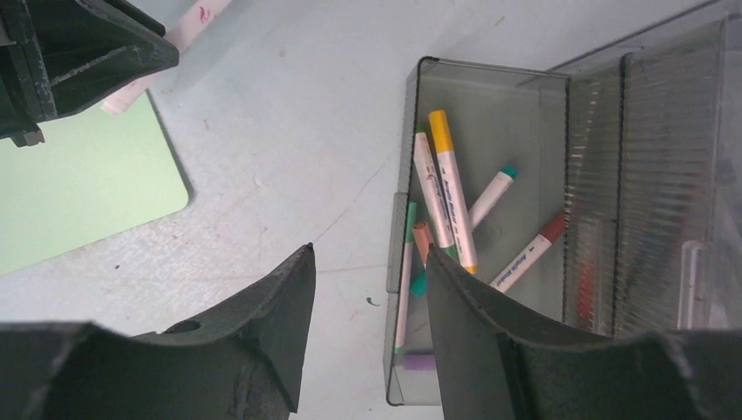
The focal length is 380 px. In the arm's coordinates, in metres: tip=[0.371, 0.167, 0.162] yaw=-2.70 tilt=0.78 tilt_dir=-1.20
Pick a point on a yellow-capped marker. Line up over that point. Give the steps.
Yellow-capped marker: at (439, 122)
Going straight down, the gripper lands at: (357, 210)
Offset right in the image ~ 0.059 m
Offset up in the image ~ 0.067 m
Image right, in the arm's axes = (cos(yaw), sin(yaw)) = (cos(-2.70), sin(-2.70)) = (-0.904, -0.427)
Image up, in the arm's axes = (-sin(yaw), cos(yaw)) = (0.427, -0.904)
Move = offset right * image right + offset up * image up = 0.059 * (-0.904, -0.427) + 0.067 * (0.427, -0.904) = (-0.025, -0.086) m
Goal = tip + move = (0.371, 0.167) + (-0.025, -0.086) = (0.346, 0.081) m
Length of the move = sqrt((-0.025)**2 + (-0.086)**2) = 0.090 m
Already lined up (within 0.02 m)? 0.090 >= 0.02, so no
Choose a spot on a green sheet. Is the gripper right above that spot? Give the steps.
Green sheet: at (91, 184)
Going straight down, the gripper lands at: (357, 210)
Offset right in the image ~ -0.199 m
Offset up in the image ~ 0.022 m
Image right, in the arm's axes = (cos(yaw), sin(yaw)) = (cos(-2.70), sin(-2.70)) = (-0.904, -0.427)
Image up, in the arm's axes = (-sin(yaw), cos(yaw)) = (0.427, -0.904)
Move = offset right * image right + offset up * image up = -0.199 * (-0.904, -0.427) + 0.022 * (0.427, -0.904) = (0.189, 0.065) m
Goal = tip + move = (0.371, 0.167) + (0.189, 0.065) = (0.560, 0.232) m
Length of the move = sqrt(0.189**2 + 0.065**2) = 0.200 m
Lined up (within 0.02 m)? 0.200 >= 0.02, so no
